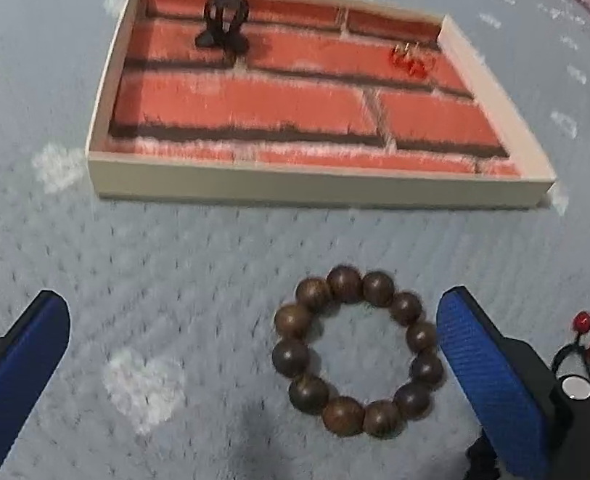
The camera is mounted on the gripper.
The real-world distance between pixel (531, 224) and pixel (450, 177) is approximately 0.101 metres.
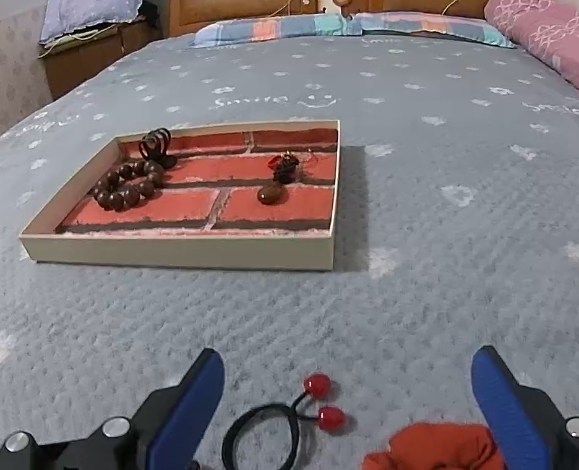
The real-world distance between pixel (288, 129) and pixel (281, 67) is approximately 0.512 metres.
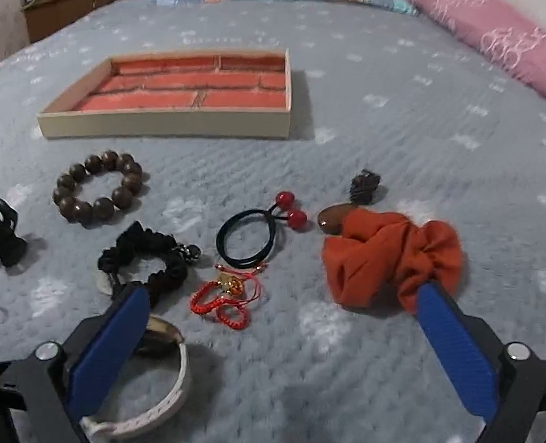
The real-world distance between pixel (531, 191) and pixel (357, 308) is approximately 0.265 metres.
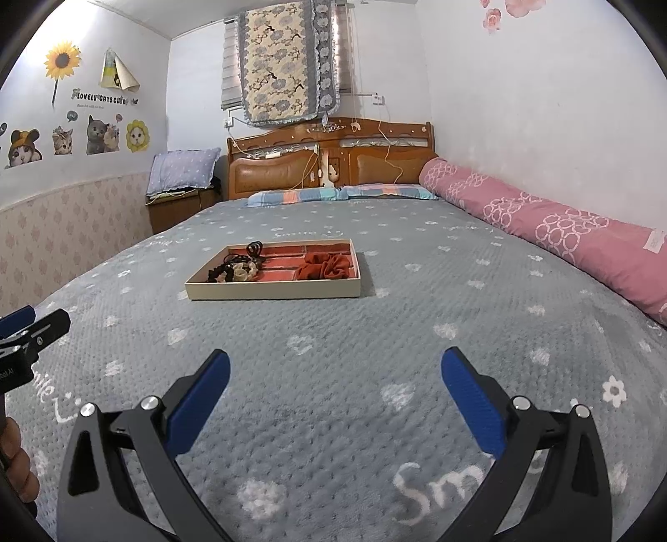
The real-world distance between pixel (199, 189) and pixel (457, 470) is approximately 2.168 metres.
